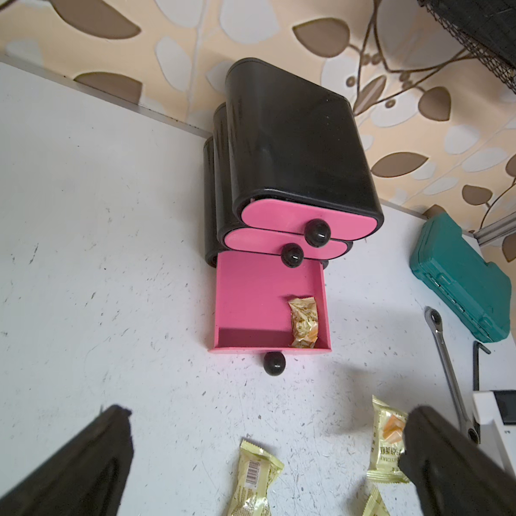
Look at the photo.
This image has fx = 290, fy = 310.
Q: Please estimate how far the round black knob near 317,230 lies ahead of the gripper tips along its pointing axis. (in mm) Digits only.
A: 243
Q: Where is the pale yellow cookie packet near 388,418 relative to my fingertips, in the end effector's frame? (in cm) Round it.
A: 14 to the right, then 24 down, then 17 forward
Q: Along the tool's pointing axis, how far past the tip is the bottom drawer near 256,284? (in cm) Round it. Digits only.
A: 31
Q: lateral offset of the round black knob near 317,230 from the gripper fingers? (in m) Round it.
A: 0.05 to the right
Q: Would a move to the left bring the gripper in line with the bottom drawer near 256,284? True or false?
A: true
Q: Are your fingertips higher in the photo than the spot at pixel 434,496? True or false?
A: true
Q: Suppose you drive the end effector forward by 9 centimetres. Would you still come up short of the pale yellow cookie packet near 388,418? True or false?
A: true
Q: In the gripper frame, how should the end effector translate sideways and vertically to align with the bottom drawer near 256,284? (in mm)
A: 22 to the left, then 142 down
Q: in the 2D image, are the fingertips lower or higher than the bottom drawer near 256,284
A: lower
